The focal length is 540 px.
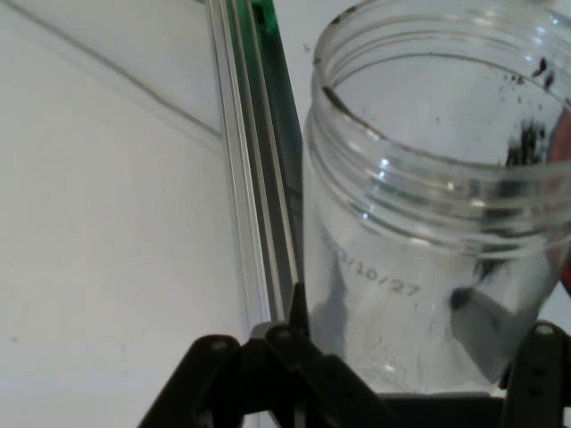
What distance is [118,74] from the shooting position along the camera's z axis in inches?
28.97

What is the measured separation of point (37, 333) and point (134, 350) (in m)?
0.095

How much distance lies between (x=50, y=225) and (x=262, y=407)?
0.517 metres

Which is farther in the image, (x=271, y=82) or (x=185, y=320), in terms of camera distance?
(x=271, y=82)

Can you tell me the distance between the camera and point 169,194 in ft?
2.260

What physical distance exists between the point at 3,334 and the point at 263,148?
1.216ft

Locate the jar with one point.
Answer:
[437,232]

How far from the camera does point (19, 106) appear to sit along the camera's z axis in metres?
0.635

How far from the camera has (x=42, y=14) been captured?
2.350ft

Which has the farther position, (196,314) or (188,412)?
(196,314)

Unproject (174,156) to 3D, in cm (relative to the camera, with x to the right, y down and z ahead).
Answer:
(-14.9, -7.8, 72.3)

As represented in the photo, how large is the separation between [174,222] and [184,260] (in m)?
0.053

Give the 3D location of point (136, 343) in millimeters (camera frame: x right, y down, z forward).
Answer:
(-158, 137, 573)

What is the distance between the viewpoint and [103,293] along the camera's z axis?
58.1cm

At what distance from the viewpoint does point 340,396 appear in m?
0.102

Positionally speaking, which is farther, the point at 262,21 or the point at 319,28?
the point at 262,21

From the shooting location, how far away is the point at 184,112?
2.511 feet

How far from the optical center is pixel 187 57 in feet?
2.690
